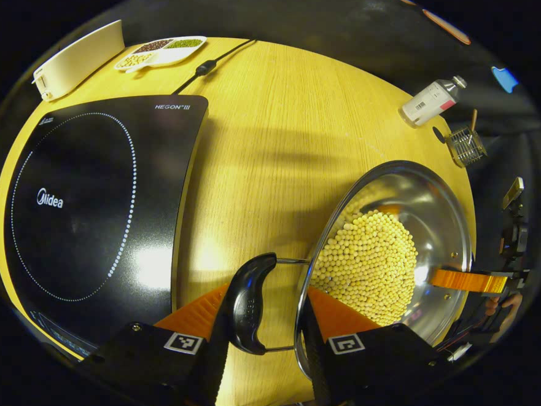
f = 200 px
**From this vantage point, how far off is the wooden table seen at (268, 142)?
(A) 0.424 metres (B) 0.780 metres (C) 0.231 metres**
C

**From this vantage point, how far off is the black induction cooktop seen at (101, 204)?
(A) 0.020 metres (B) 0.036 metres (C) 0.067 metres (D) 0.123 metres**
D

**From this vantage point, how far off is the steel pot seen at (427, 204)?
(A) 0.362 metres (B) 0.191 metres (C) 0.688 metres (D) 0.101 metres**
B

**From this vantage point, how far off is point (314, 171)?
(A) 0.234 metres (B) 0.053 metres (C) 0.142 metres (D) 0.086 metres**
A

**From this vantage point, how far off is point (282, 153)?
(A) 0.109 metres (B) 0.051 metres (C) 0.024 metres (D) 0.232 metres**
D

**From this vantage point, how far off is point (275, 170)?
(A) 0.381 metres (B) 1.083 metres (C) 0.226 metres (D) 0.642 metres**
C

